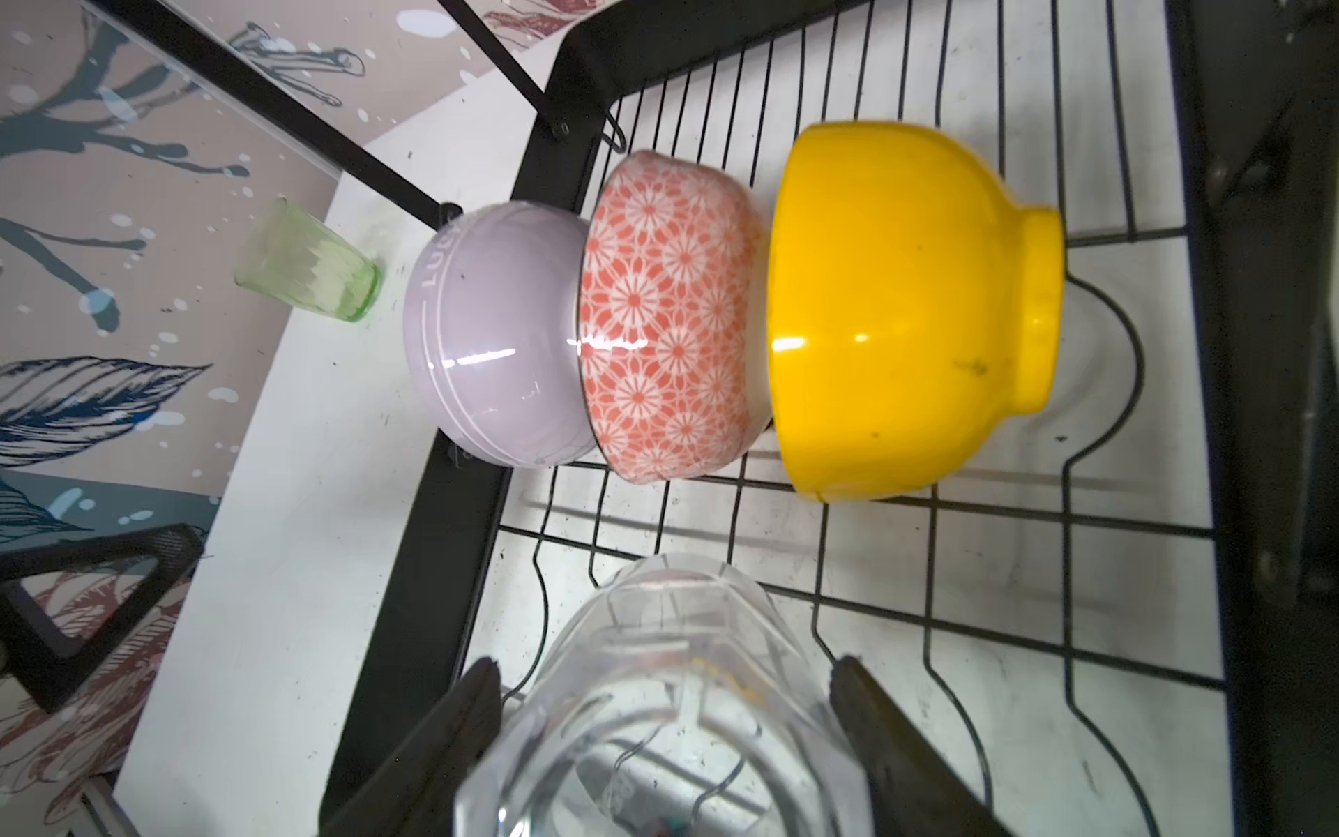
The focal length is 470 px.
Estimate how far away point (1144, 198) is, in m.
0.171
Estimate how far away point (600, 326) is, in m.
0.134
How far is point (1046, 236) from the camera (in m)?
0.110
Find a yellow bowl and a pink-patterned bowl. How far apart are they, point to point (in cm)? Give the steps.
Yellow bowl: at (905, 311), depth ≈ 10.4 cm
Pink-patterned bowl: at (667, 319), depth ≈ 13.2 cm
Offset across the image ≈ 5.3 cm
Depth offset = 13.2 - 10.4 = 2.8 cm
Distance = sqrt(offset across the image^2 + depth offset^2) = sqrt(5.3^2 + 2.8^2) = 6.0 cm
